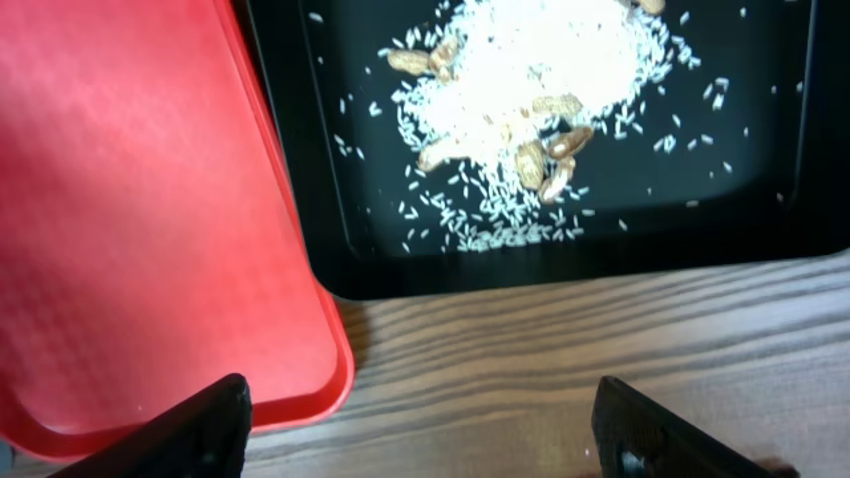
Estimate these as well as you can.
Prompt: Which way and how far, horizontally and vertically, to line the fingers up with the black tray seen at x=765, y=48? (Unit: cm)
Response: right 16.6, up 6.9

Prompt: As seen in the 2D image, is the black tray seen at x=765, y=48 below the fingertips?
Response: no

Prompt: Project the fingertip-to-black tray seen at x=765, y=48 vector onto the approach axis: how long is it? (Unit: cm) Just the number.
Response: 15.6

